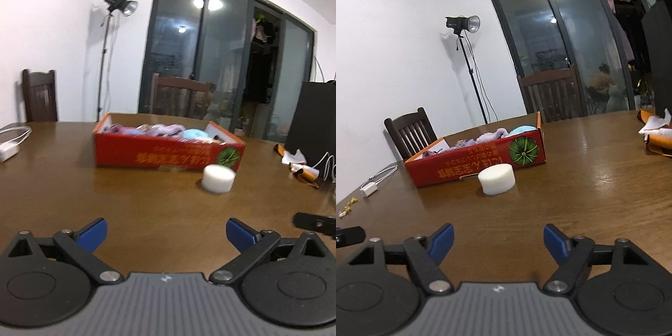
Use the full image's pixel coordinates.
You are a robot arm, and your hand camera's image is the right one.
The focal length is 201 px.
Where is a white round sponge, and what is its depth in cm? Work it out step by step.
Location: (496, 178)
Opposite edges: (480, 184), (514, 174)
Span in the image = √((514 - 480)² + (184 - 174)²) = 35 px
Physical span ≈ 5.8 cm
Depth = focal length · physical span / span in the image = 201 · 5.8 / 35 = 33.3 cm
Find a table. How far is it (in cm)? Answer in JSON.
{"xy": [633, 201], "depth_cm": 21.0}
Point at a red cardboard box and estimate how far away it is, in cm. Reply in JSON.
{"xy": [477, 161], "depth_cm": 40.9}
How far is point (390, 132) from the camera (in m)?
0.928
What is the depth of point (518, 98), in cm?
189.5
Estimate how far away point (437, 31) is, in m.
1.544
